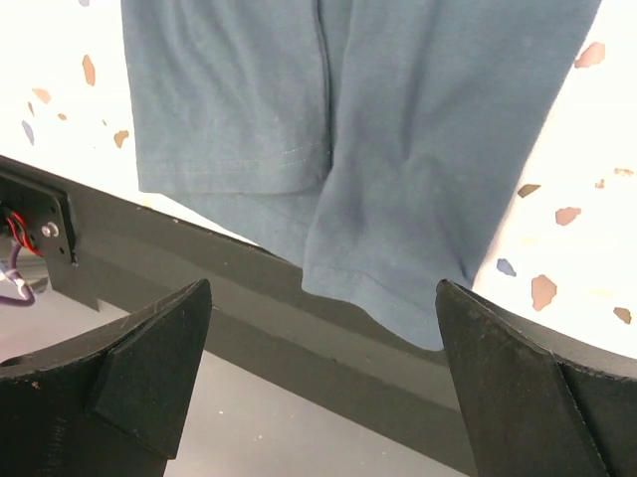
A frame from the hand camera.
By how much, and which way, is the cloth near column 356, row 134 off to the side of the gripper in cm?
Right by 1.7 cm
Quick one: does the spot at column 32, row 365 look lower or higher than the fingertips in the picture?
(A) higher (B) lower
(B)
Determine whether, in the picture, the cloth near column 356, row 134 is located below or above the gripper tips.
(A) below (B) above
(B)
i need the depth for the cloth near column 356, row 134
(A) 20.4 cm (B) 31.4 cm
(A)
